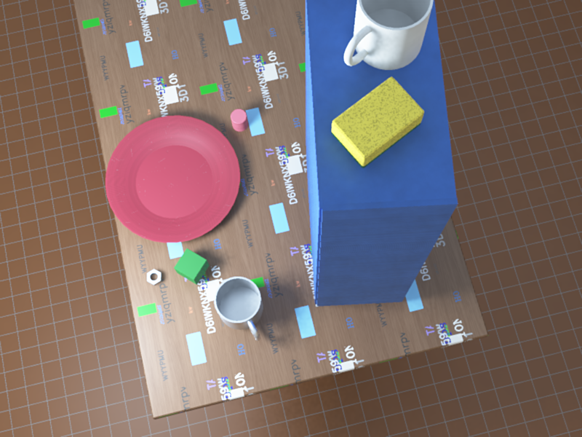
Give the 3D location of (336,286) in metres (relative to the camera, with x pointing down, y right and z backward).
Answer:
(0.116, 0.078, -1.420)

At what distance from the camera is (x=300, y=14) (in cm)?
176.6

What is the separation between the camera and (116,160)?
165.7 centimetres

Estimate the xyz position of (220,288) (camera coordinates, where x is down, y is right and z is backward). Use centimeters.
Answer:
(12.9, -12.9, -153.0)

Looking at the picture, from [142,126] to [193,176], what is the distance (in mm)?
147

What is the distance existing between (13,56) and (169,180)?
1028mm

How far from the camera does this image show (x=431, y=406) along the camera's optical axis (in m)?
2.115

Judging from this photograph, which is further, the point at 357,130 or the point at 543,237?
the point at 543,237

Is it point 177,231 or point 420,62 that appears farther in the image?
point 177,231

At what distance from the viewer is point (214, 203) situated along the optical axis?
1.639 meters

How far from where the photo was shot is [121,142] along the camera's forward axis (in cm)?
166.4

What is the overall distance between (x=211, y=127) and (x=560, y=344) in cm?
110.9

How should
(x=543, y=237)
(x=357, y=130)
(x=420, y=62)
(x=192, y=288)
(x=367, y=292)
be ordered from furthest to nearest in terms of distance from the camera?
1. (x=543, y=237)
2. (x=192, y=288)
3. (x=367, y=292)
4. (x=420, y=62)
5. (x=357, y=130)

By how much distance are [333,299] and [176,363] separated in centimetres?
31.9

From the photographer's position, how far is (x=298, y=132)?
1689 mm

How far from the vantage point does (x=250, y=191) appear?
165.5 centimetres

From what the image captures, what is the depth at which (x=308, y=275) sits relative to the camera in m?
1.604
